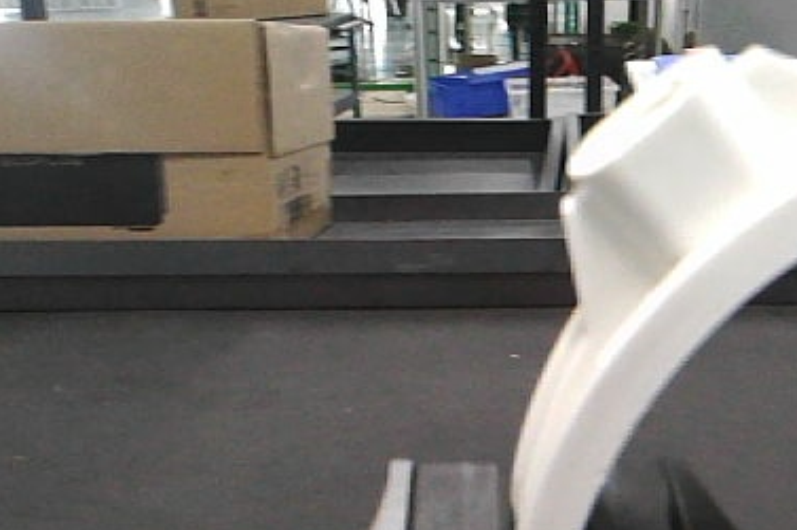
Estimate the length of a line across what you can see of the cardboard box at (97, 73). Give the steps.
True span ≈ 12.7 cm
Endpoints: (97, 22), (97, 153)
Span in pixels = 153 − 22 = 131 px
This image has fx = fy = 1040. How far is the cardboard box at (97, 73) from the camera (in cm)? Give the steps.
Depth = focal length × true span ÷ span in pixels = 1040 × 12.7 ÷ 131 = 100.8 cm
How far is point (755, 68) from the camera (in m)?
0.091
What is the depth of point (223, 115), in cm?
102.7
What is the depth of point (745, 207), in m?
0.080
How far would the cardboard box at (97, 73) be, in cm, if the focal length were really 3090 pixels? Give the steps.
Depth = focal length × true span ÷ span in pixels = 3090 × 12.7 ÷ 131 = 299.6 cm
